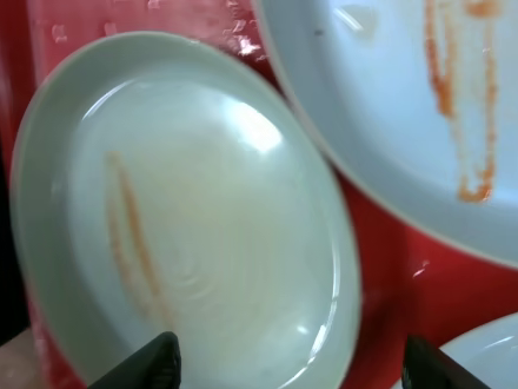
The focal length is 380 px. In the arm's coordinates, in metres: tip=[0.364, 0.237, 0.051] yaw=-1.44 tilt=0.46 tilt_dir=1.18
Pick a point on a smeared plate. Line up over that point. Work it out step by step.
Smeared plate: at (178, 224)
Where the gripper would land: (351, 271)
Gap right in the picture: about -0.086 m
Gap up in the picture: about 0.009 m
Picture right, in the arm's axes = (cos(yaw), sin(yaw)) = (cos(-1.44), sin(-1.44)) = (0.130, -0.991)
Picture up, in the arm's axes = (-sin(yaw), cos(yaw)) = (0.991, 0.130)
Move = gap right * picture right + gap up * picture up = -0.086 * (0.130, -0.991) + 0.009 * (0.991, 0.130) = (-0.002, 0.086) m
Goal = tip + move = (0.364, 0.237) + (-0.002, 0.086) = (0.362, 0.323) m
Distance to move = sqrt((-0.002)^2 + 0.086^2) = 0.086 m
Lined up already (within 0.02 m)? 0.086 >= 0.02, so no
